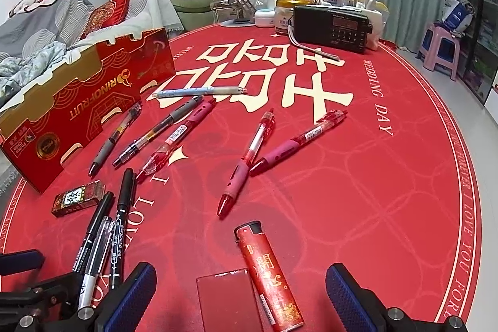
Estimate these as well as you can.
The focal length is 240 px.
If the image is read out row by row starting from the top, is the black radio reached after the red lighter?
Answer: no
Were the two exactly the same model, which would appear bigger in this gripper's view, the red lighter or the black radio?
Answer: the red lighter
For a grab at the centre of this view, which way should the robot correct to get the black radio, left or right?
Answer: right
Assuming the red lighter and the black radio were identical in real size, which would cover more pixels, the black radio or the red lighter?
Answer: the red lighter
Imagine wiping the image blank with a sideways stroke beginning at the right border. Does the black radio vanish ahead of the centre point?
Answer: yes
